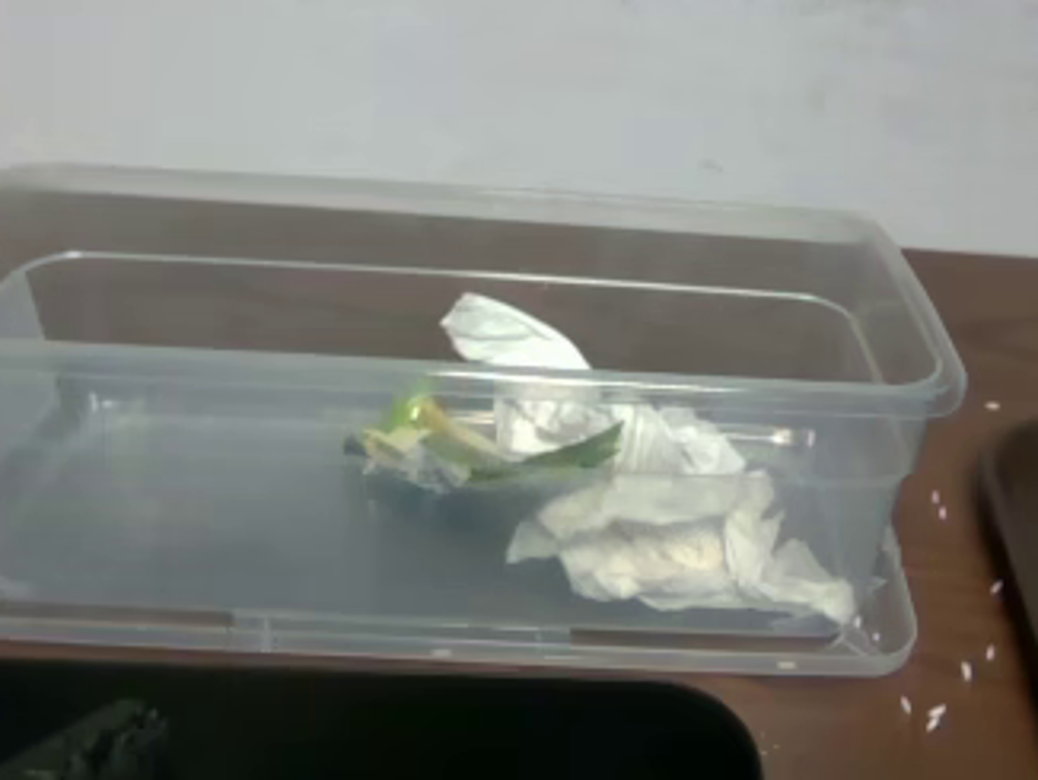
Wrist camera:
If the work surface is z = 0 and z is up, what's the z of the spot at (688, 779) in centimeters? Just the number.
1.8
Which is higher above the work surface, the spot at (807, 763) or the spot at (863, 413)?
spot at (863, 413)
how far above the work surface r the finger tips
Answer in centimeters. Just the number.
16.8
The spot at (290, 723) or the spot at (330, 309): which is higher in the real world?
spot at (330, 309)
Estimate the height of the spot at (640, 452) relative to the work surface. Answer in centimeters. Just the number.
7.8
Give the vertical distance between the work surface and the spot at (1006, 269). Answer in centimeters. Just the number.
0.0
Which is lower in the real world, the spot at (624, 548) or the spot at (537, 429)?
spot at (624, 548)
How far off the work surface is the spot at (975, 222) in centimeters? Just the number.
2.0
